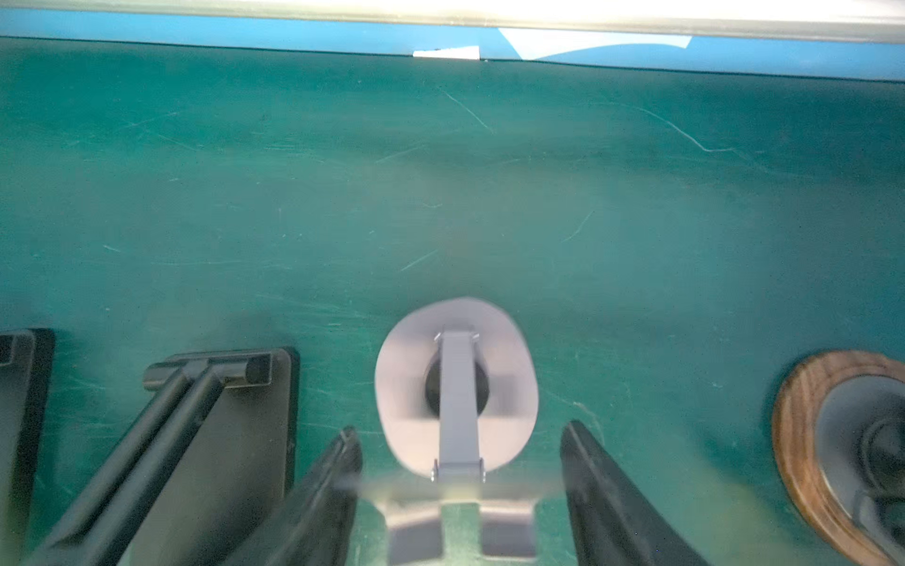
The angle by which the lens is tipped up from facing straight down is 10°.
